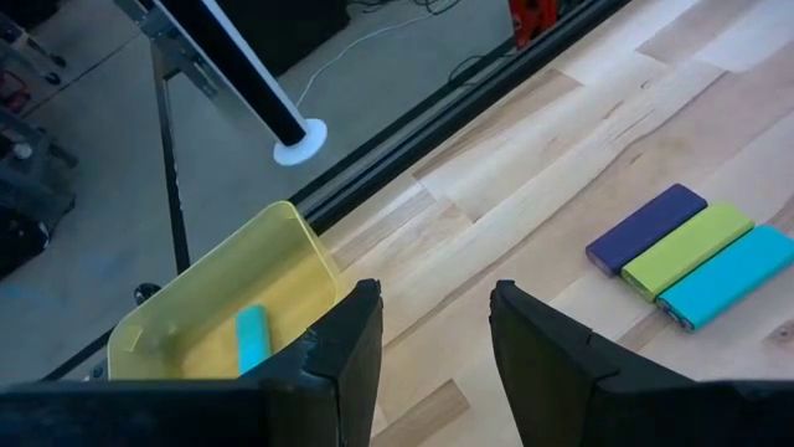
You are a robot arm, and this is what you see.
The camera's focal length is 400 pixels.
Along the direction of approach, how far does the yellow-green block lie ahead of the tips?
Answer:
0.131 metres
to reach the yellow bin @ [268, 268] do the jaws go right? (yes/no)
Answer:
no
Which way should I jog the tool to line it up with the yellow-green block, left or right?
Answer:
right
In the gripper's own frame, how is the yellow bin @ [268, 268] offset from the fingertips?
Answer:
left 0.132 metres, down 0.105 metres and forward 0.235 metres
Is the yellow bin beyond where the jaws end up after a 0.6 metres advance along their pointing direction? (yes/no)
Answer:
no
